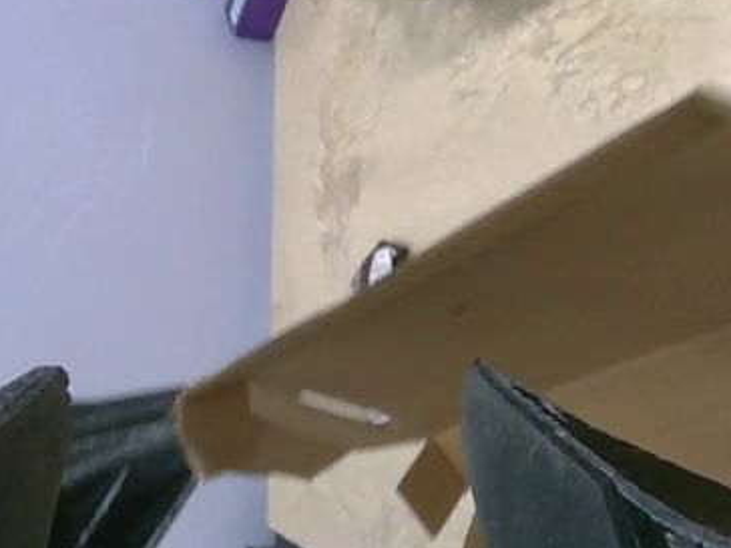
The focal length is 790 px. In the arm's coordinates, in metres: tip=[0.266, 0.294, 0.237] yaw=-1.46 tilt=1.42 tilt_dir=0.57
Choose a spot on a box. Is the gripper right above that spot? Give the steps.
Box: pixel (691, 286)
Spot straight below the gripper: right of the image
Gap right in the image ≈ 0.002 m
Gap up in the image ≈ 0.026 m
Image right, in the arm's axes = (cos(yaw), sin(yaw)) = (cos(-1.46), sin(-1.46)) = (0.111, -0.994)
Image up, in the arm's axes = (-sin(yaw), cos(yaw)) = (0.994, 0.111)
Move = gap right * image right + gap up * image up = 0.002 * (0.111, -0.994) + 0.026 * (0.994, 0.111) = (0.026, 0.001) m
Goal = tip + move = (0.266, 0.294) + (0.026, 0.001) = (0.292, 0.295) m
Length of the move = sqrt(0.026^2 + 0.001^2) = 0.026 m
Lined up (within 0.02 m)? 0.026 >= 0.02, so no
